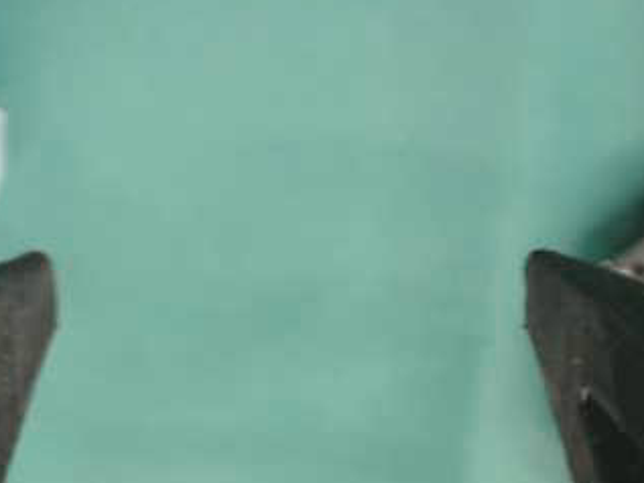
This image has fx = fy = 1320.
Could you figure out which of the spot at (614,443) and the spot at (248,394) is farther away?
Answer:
spot at (248,394)
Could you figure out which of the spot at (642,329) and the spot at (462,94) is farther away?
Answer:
spot at (462,94)
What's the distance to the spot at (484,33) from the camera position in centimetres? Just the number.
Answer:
39
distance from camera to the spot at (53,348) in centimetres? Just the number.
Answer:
43
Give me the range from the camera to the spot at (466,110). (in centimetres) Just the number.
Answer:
40
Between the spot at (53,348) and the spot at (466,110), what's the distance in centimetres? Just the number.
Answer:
15
